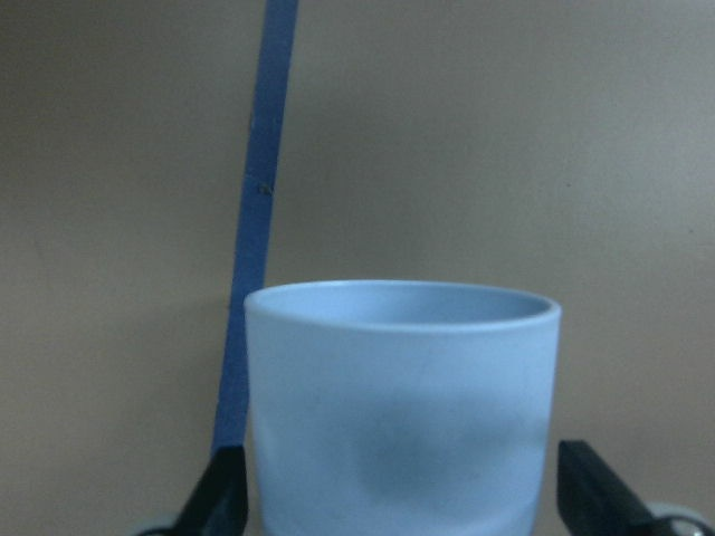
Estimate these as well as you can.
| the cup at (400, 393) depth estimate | 130 millimeters |
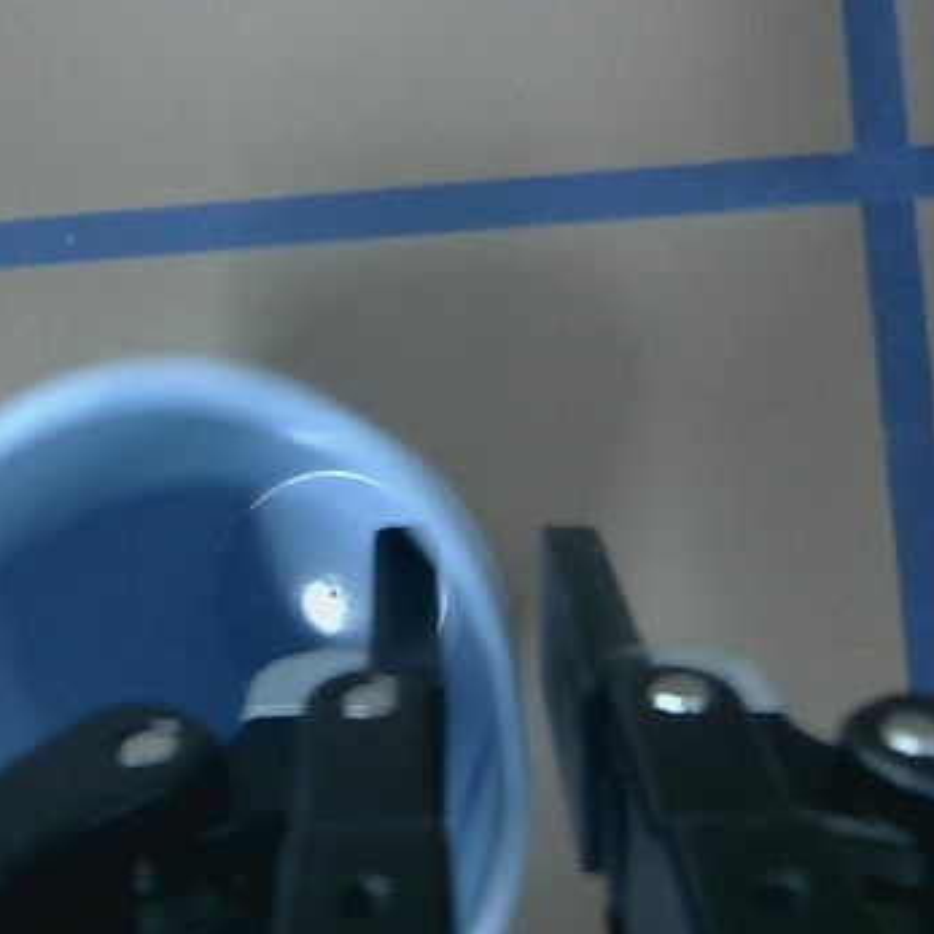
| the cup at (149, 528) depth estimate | 210 millimeters |
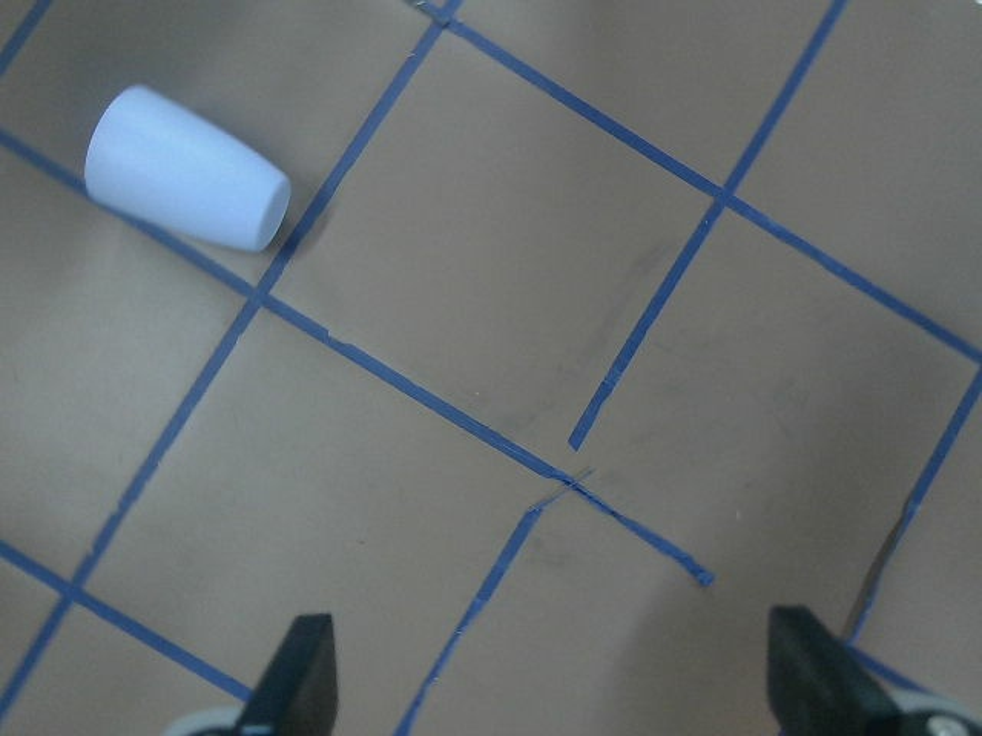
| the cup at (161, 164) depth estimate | 431 millimeters |
